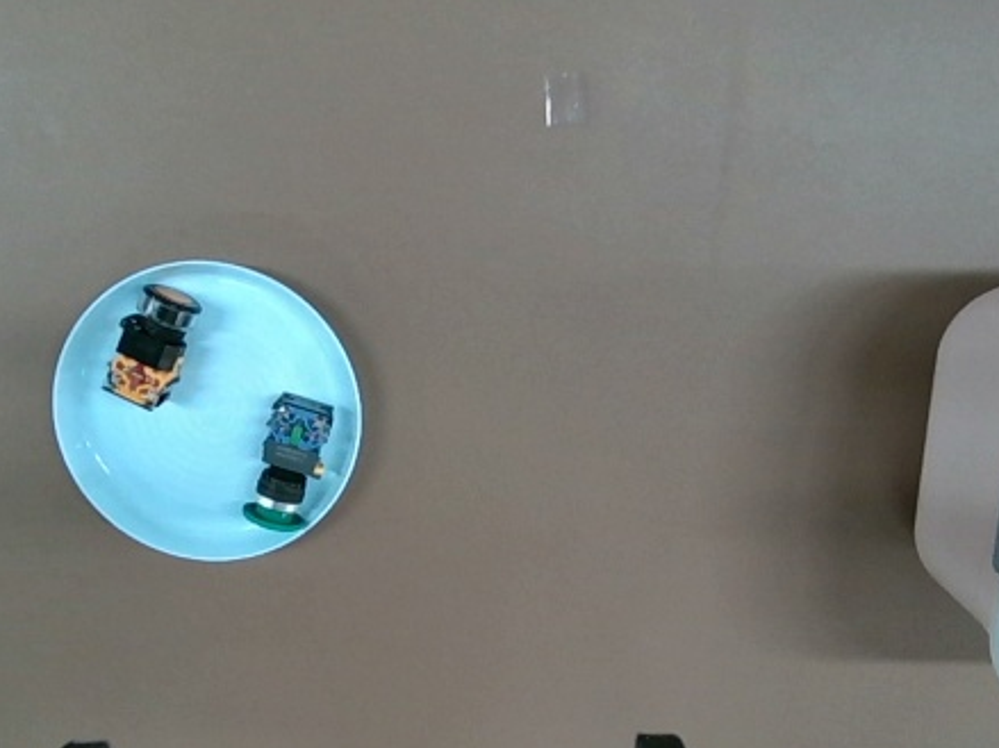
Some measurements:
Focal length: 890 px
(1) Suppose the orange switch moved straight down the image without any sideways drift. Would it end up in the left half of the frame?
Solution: yes
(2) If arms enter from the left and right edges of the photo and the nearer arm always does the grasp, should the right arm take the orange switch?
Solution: no
